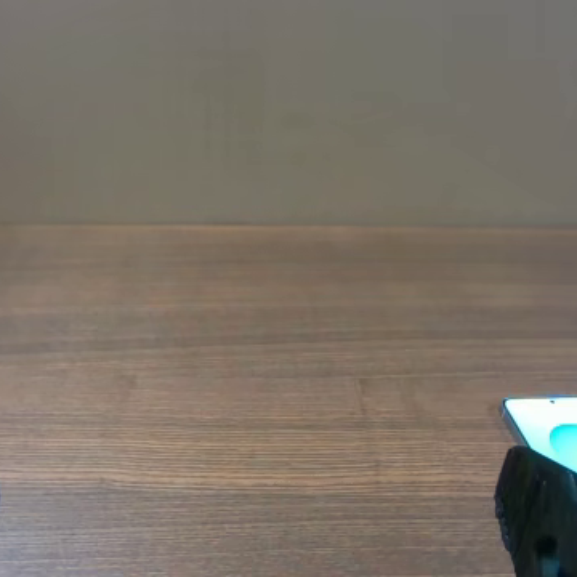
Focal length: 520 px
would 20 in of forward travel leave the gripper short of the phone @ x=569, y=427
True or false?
False
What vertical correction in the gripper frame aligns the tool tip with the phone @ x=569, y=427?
6.0 in down
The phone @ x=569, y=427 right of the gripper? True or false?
True
